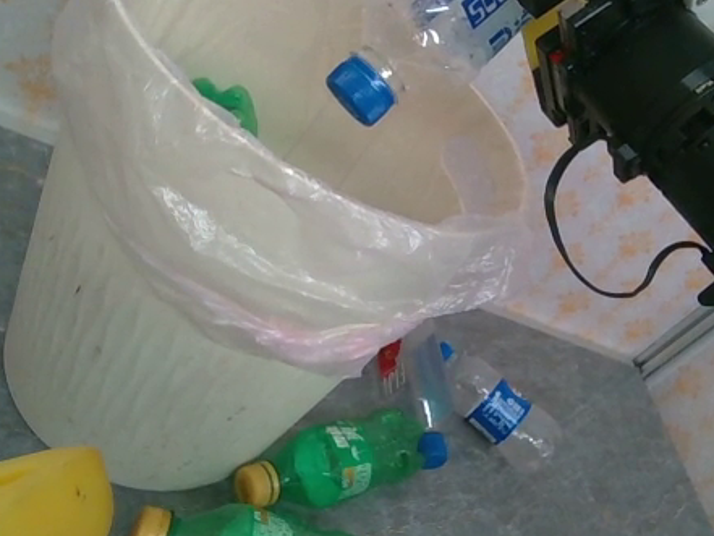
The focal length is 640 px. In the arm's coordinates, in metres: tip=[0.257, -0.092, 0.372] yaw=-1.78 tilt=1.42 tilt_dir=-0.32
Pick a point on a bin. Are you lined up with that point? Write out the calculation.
Bin: at (109, 353)
Going straight down, the gripper lands: below the image
Error right in the image ≈ -0.041 m
Error up in the image ≈ 0.183 m
Image right, in the arm's axes = (cos(yaw), sin(yaw)) = (cos(-1.78), sin(-1.78)) = (-0.208, -0.978)
Image up, in the arm's axes = (-sin(yaw), cos(yaw)) = (0.978, -0.208)
Move = error right × image right + error up × image up = -0.041 × (-0.208, -0.978) + 0.183 × (0.978, -0.208) = (0.188, 0.002) m
Goal = tip + move = (0.257, -0.092) + (0.188, 0.002) = (0.445, -0.090) m
Length of the move = √(0.188² + 0.002²) = 0.188 m
Lined up (within 0.02 m)? 0.188 ≥ 0.02, so no
